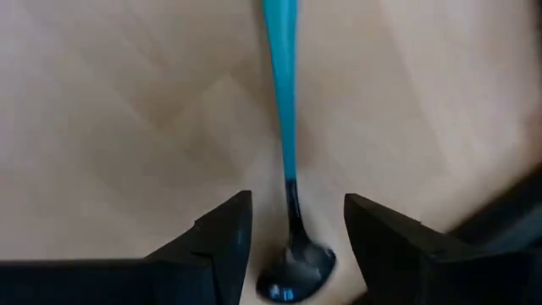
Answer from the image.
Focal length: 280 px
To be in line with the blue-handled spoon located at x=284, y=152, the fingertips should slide 0.006 meters left.
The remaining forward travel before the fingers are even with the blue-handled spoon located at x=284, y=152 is 0.009 meters.
